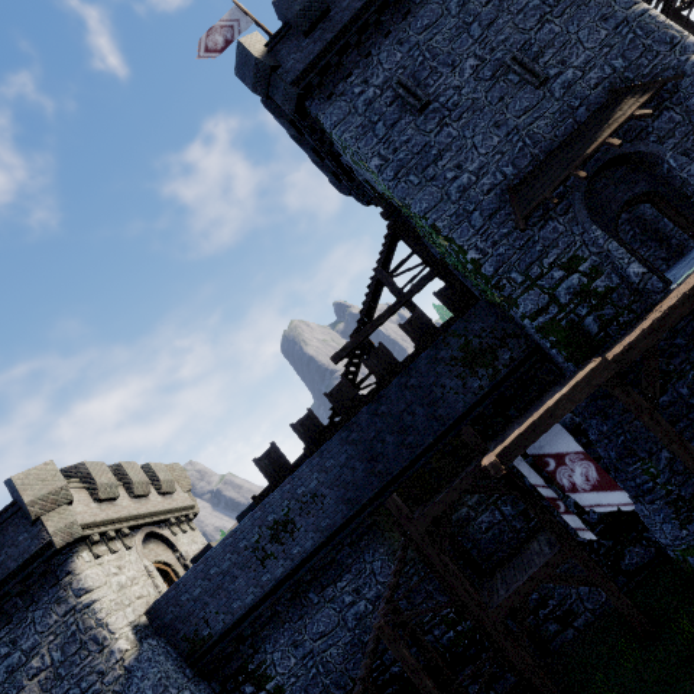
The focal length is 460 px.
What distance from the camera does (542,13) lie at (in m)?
14.7

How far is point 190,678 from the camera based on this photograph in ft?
56.8

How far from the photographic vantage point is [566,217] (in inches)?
553

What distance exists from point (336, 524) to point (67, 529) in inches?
387

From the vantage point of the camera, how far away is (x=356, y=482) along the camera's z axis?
1718 centimetres

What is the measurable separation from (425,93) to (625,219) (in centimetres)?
1168

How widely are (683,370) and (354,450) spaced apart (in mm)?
10900

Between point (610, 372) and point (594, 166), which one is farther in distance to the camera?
point (594, 166)

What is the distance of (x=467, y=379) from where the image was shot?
16.6 meters

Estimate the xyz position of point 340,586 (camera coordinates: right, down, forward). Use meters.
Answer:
(-0.13, 8.77, 17.33)

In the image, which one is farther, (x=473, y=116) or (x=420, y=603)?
(x=420, y=603)

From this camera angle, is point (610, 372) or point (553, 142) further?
point (553, 142)

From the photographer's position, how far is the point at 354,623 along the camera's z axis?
1703 centimetres

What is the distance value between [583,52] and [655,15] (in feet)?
7.77

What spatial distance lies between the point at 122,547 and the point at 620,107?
24.8 metres

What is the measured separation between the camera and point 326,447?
1767cm

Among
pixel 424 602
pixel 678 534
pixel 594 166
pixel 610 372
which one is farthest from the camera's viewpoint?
pixel 424 602

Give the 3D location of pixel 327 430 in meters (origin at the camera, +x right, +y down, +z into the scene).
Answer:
(-0.67, 3.31, 18.72)

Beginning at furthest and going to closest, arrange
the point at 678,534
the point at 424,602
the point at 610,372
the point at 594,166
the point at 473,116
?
1. the point at 424,602
2. the point at 473,116
3. the point at 594,166
4. the point at 678,534
5. the point at 610,372

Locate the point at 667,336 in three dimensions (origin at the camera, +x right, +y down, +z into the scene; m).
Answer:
(9.28, -0.30, 12.58)

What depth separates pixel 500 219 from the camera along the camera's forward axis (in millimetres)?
14732

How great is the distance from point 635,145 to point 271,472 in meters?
17.4

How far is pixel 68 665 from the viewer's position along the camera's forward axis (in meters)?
17.2
